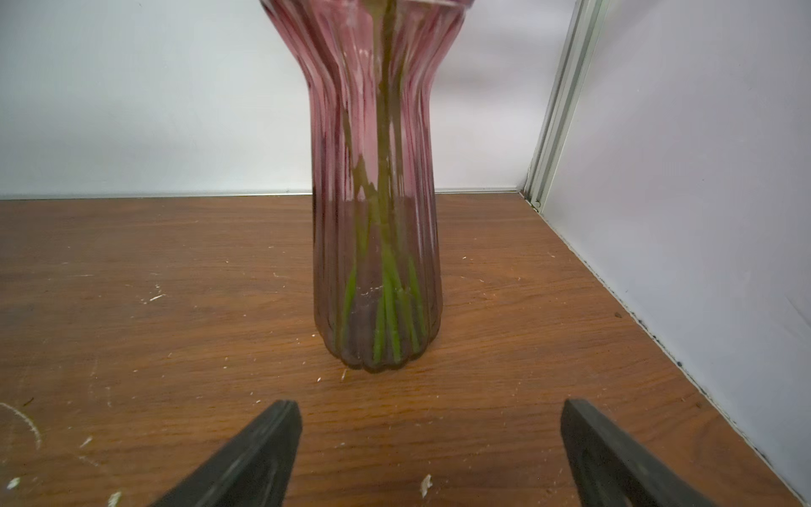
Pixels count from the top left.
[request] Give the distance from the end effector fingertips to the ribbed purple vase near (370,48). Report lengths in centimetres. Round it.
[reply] 13 centimetres
